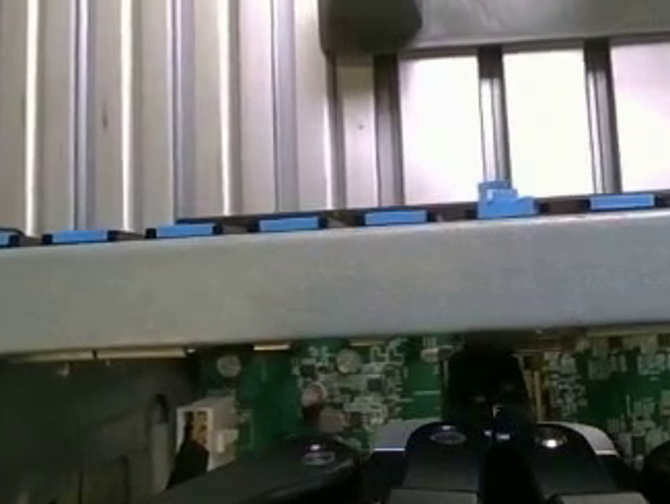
Compute the depth of point (447,437) in camera coordinates. In centimeters, please.
approximately 12.2 cm
Has point (642,258) got more than 23 cm of space between it and the camera?
no
Identify whichever of point (204,309) and point (350,377) lies farther from the camera.
point (350,377)
